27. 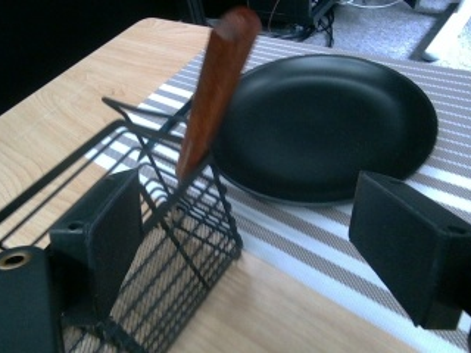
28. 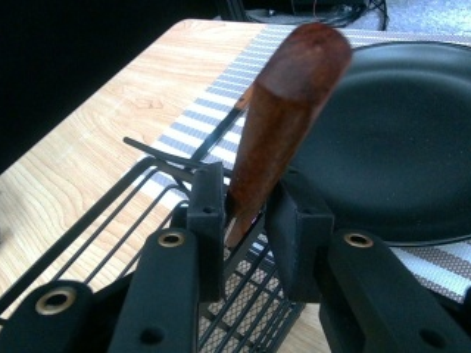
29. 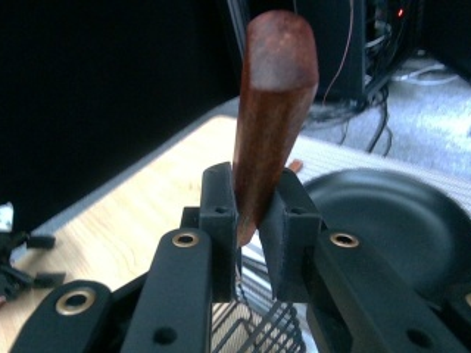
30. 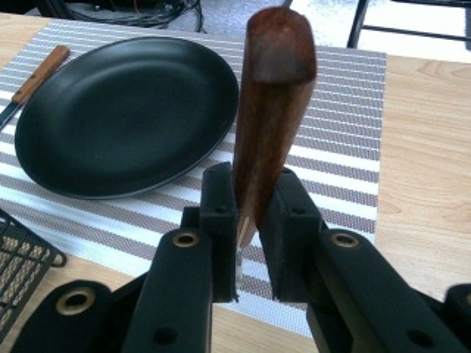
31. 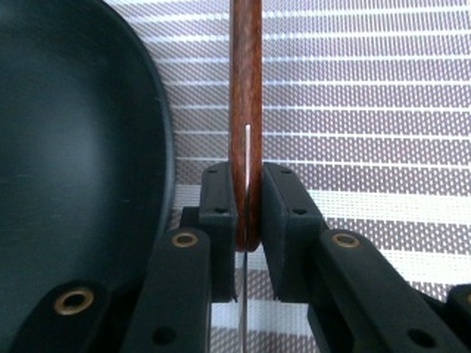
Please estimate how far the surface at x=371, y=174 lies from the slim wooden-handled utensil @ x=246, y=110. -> around 68mm
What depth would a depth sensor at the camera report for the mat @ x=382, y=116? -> around 142mm
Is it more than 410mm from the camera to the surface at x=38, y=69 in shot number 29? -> yes
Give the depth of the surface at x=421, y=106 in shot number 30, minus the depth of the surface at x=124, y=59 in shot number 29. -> -852mm
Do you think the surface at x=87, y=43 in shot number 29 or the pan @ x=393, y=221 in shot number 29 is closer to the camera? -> the pan @ x=393, y=221 in shot number 29
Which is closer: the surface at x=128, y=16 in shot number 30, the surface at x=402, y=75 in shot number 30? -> the surface at x=402, y=75 in shot number 30
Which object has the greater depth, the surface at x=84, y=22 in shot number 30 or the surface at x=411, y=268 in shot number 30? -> the surface at x=84, y=22 in shot number 30
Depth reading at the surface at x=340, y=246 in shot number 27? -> around 253mm
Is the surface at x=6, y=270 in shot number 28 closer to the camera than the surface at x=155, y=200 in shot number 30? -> no
